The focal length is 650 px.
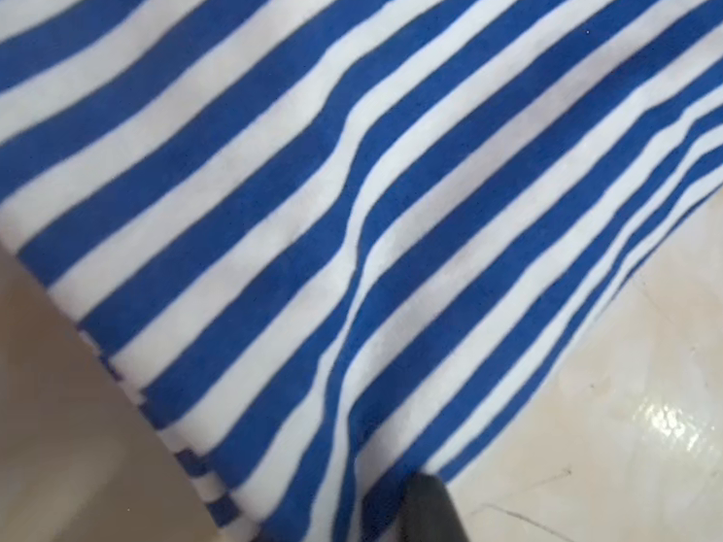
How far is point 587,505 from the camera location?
153 mm

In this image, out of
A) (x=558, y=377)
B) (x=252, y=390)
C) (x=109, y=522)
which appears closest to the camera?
(x=252, y=390)

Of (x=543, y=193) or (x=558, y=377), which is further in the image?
(x=558, y=377)

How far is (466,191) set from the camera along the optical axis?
101mm

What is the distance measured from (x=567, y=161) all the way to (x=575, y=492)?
0.250 ft

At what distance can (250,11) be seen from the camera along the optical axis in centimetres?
7.9

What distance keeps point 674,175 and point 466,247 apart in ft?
0.17

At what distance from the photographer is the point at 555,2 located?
10.3 cm

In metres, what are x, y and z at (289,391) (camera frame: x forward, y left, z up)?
(0.090, 0.010, -0.014)

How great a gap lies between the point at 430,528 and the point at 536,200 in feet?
0.16

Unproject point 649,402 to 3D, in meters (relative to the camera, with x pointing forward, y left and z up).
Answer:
(0.156, -0.066, -0.027)

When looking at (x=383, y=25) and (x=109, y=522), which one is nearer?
(x=383, y=25)

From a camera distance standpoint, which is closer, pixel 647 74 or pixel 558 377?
pixel 647 74

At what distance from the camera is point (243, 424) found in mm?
88

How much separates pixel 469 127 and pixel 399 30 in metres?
0.02

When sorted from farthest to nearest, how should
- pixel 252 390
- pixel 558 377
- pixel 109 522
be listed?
pixel 558 377
pixel 109 522
pixel 252 390

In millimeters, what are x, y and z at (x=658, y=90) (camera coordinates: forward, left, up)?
(113, -53, 30)

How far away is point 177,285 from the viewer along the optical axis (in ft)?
0.28

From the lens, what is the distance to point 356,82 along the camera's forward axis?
0.09 metres

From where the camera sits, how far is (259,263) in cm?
8.7

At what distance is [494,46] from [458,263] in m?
0.03

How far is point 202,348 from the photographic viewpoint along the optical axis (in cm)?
8.6
